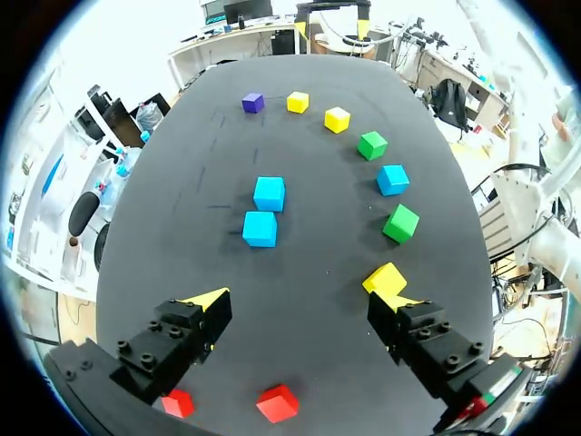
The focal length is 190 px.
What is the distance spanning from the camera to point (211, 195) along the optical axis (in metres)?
0.25

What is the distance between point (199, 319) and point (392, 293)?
0.545 ft

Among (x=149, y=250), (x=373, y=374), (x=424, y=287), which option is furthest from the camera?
(x=149, y=250)

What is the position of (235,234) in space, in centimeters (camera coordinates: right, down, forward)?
(-7.7, 1.5, 22.3)

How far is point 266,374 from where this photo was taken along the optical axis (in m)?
0.15

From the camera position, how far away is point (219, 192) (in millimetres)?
249

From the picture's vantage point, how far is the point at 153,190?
259mm

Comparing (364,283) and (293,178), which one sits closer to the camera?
(364,283)

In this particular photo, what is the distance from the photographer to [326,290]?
0.637 ft

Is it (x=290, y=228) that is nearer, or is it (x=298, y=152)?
(x=290, y=228)

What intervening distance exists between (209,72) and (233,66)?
101 mm

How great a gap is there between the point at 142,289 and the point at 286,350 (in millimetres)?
212

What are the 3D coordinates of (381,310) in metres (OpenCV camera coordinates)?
(0.042, 0.045, 0.084)

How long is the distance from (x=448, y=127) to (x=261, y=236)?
1931 mm

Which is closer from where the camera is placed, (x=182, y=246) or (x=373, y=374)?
(x=373, y=374)

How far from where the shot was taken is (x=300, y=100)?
0.955 ft

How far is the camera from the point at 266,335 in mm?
175

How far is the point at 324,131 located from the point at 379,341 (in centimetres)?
31.3

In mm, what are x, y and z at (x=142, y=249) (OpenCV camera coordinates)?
(-236, 41, 216)

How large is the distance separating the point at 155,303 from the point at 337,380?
0.793 feet

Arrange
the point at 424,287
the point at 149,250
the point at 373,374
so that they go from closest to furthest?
1. the point at 373,374
2. the point at 424,287
3. the point at 149,250

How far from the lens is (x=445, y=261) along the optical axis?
0.649ft

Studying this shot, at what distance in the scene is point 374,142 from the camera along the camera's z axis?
242mm
